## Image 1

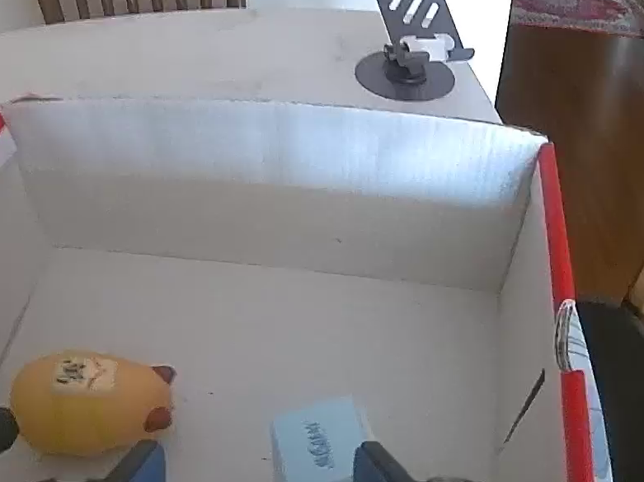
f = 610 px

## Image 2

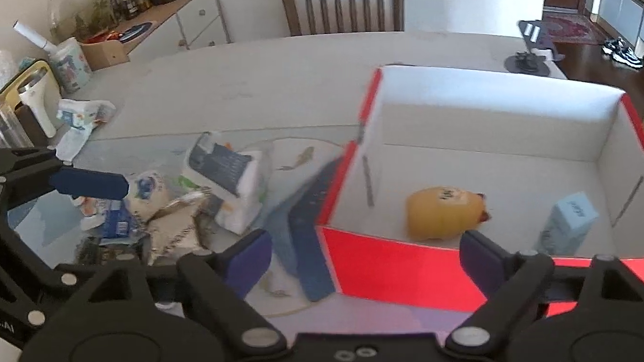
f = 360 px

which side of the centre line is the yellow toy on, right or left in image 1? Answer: Left
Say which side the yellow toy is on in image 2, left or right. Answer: Right
